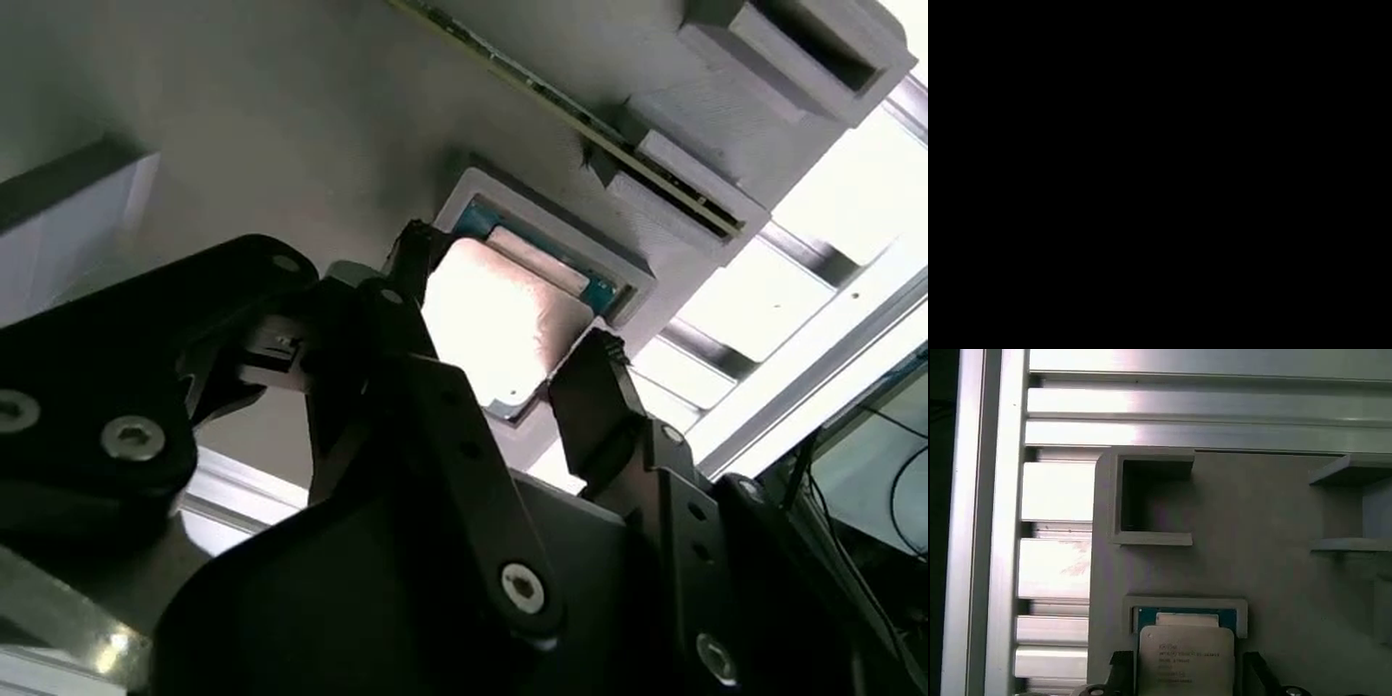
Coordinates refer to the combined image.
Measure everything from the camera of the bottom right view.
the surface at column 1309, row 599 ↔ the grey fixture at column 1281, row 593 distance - 0.6 inches
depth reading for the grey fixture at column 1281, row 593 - 6.6 inches
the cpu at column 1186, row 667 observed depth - 6.0 inches
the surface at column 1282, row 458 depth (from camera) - 6.8 inches
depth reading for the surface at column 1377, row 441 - 7.1 inches
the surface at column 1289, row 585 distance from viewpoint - 6.6 inches
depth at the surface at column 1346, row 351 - 7.2 inches
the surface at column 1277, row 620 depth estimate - 6.6 inches
